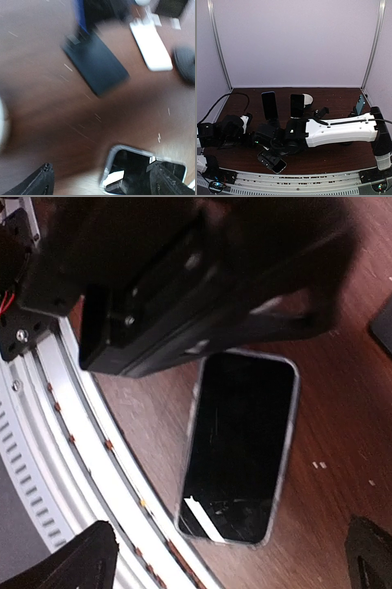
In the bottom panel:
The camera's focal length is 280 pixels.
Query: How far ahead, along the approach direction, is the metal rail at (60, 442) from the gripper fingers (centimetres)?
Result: about 10.7cm
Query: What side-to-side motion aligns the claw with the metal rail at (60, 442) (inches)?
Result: left 5.7in
